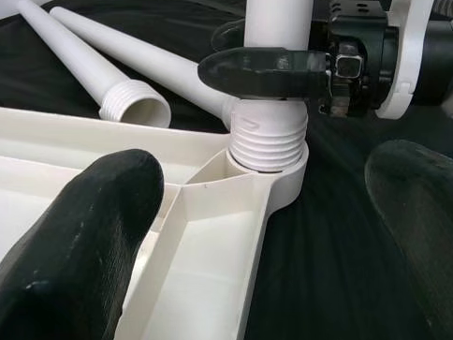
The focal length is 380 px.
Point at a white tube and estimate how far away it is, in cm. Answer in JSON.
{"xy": [168, 69], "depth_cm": 37.7}
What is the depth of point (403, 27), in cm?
19.3
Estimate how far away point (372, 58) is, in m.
0.20
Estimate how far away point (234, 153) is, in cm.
25.6
